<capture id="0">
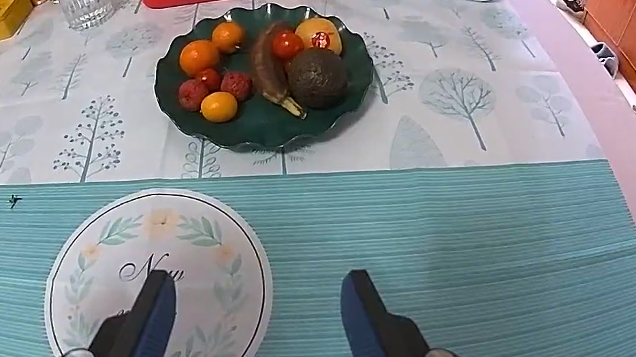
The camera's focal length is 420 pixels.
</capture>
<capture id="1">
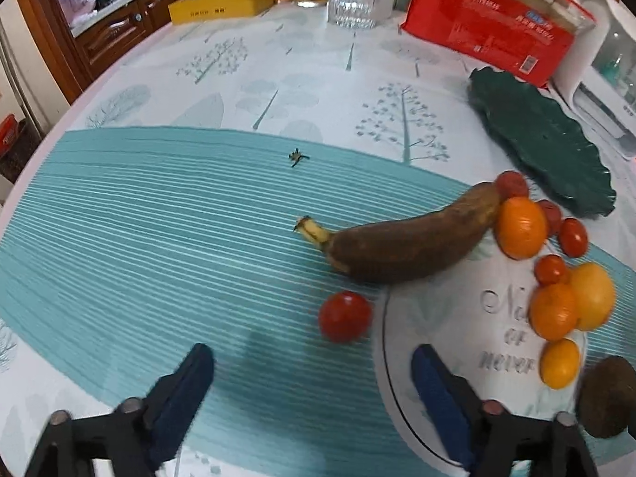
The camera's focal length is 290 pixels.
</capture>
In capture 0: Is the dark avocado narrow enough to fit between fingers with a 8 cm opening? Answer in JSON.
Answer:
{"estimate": true}
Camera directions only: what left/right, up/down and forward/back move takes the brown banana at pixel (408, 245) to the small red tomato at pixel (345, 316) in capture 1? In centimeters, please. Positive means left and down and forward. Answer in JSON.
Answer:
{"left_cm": 3.5, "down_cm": 3.6, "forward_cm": -0.5}
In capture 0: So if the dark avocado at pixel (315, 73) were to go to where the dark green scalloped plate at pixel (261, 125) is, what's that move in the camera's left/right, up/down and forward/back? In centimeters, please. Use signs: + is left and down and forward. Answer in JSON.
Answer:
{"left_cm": 5.0, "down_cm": 4.7, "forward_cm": 3.7}
